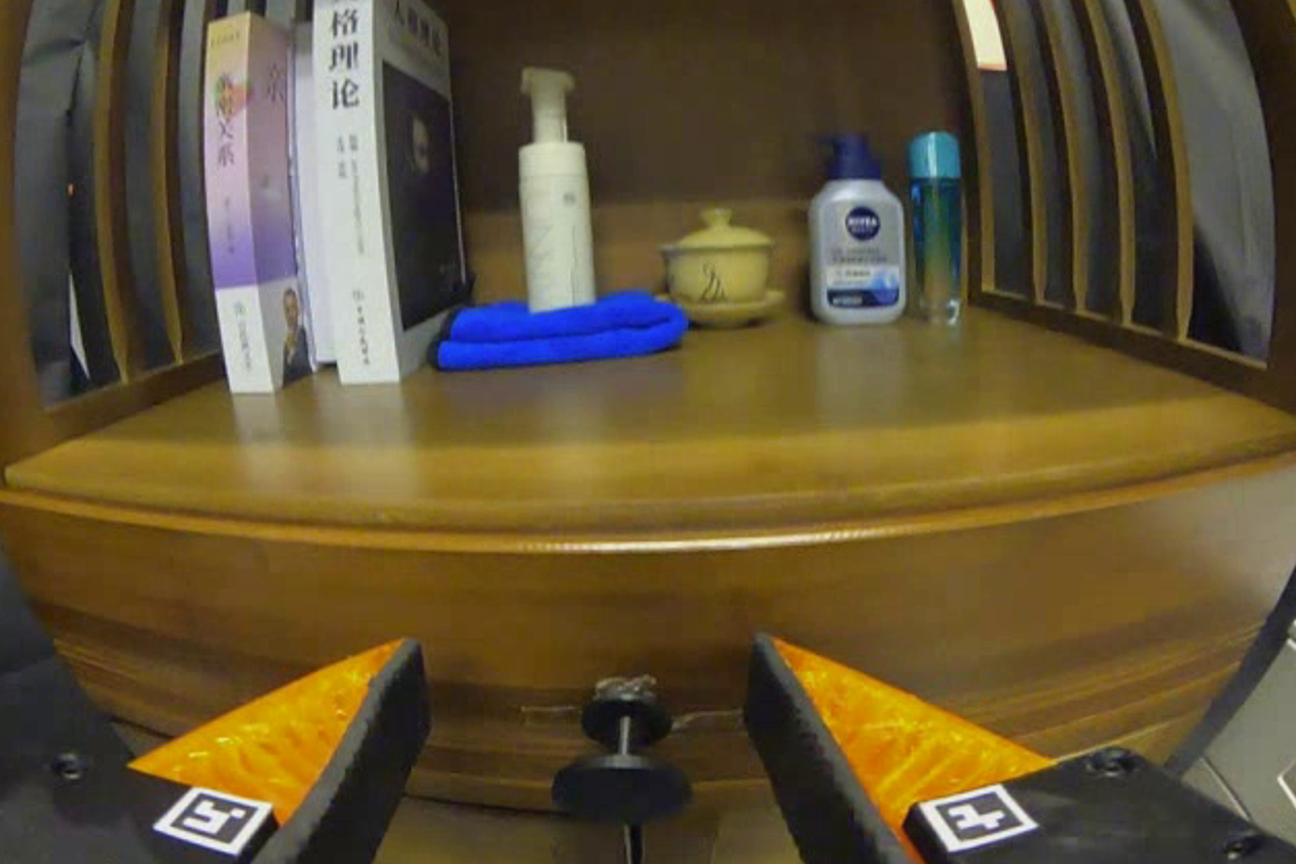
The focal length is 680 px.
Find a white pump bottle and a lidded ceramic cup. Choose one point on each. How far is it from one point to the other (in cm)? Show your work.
White pump bottle: pixel (554, 203), depth: about 38.3 cm
Lidded ceramic cup: pixel (720, 269), depth: about 39.4 cm
Gap across the image: about 10.7 cm
Depth gap = 39.4 - 38.3 = 1.1 cm
Distance = sqrt(gap across the image^2 + depth gap^2) = sqrt(10.7^2 + 1.1^2) = 10.8 cm
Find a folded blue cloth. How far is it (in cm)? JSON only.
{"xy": [563, 333], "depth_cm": 34.7}
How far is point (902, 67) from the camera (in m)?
0.430
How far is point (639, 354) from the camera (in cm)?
35.1
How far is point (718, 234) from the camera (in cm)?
40.3
